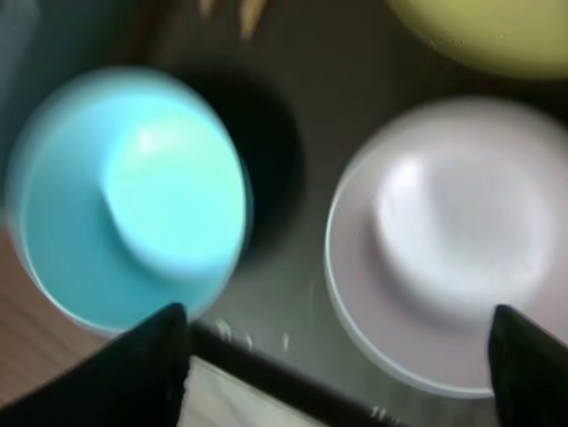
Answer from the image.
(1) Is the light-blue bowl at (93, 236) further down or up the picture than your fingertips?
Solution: up
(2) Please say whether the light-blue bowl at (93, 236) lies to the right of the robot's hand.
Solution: no
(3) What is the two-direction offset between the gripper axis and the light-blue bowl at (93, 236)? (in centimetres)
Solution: left 13.3 centimeters, down 5.5 centimeters
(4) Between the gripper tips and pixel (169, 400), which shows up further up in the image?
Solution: the gripper tips
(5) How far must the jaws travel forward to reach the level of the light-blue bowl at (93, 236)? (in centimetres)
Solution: 13.3 centimeters
